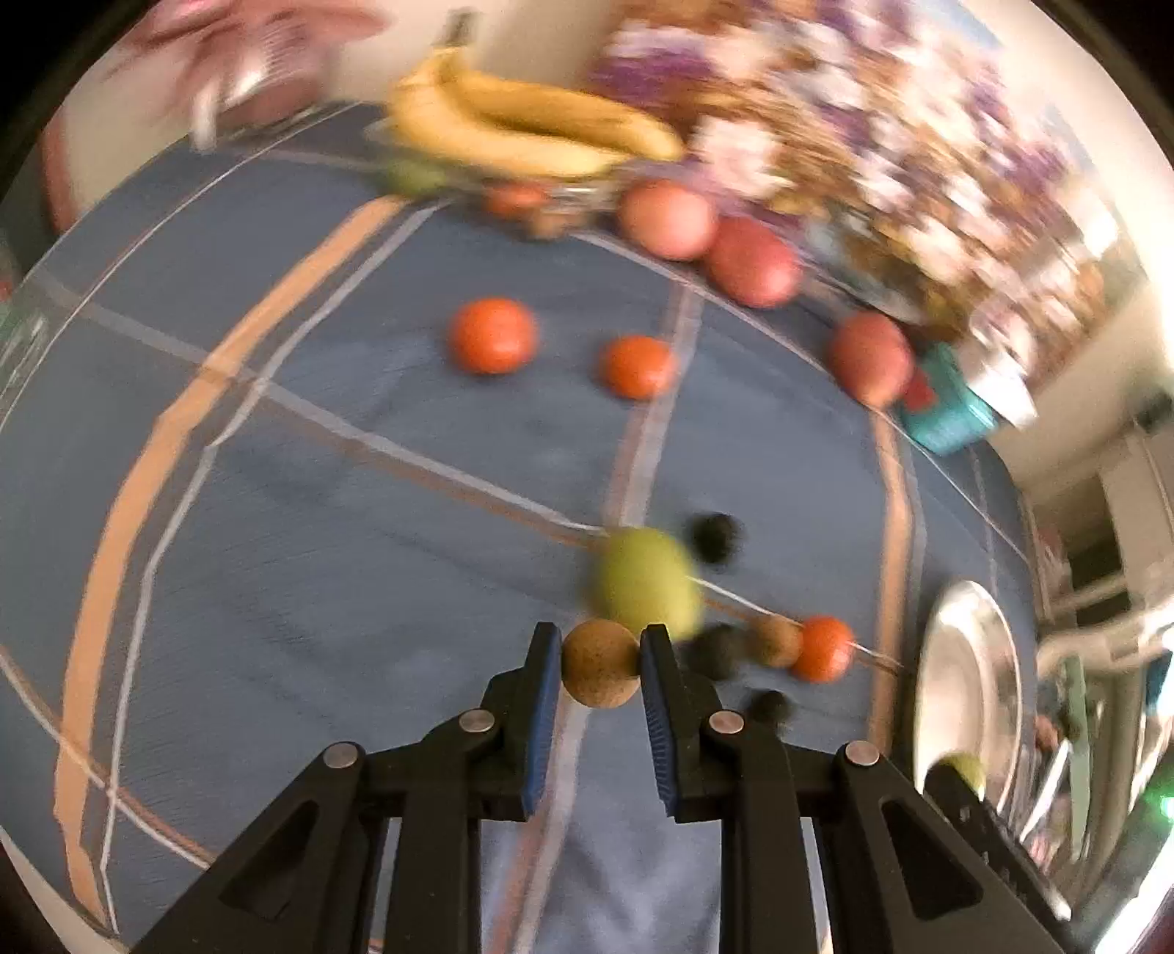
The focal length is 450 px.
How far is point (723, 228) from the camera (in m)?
0.287
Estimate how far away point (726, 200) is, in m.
0.306
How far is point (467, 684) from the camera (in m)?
0.161
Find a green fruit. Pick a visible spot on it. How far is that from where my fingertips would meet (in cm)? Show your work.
Where the fingertips would meet: at (592, 632), depth ~ 13.1 cm
Green fruit: at (646, 584), depth ~ 17.0 cm
Forward = object depth - fingertip depth = 17.0 - 13.1 = 3.9 cm
Right of the fingertips ~ 2.0 cm
Down from the fingertips ~ -0.8 cm
Distance = sqrt(forward**2 + right**2 + down**2) = sqrt(3.9**2 + 2.0**2 + (-0.8)**2) = 4.5 cm
